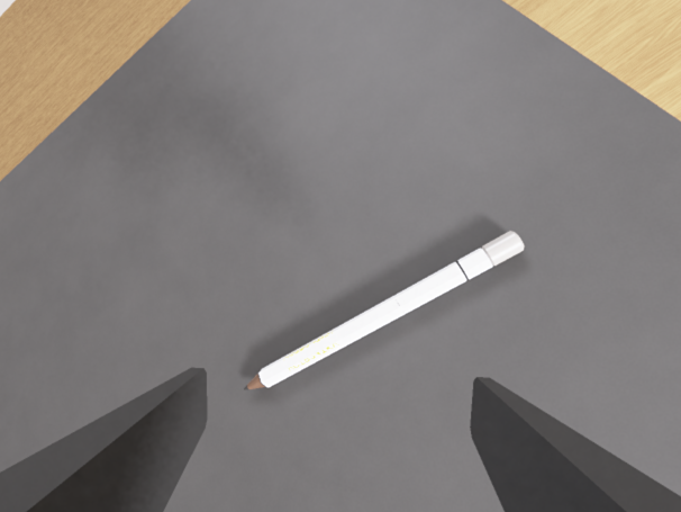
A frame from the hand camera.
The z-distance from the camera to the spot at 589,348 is 0.143 m.
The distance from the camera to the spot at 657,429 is 0.129 m.
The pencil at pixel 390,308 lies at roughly 0.168 m from the camera.
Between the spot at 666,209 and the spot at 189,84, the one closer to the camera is the spot at 666,209.
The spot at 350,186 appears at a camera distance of 0.207 m.
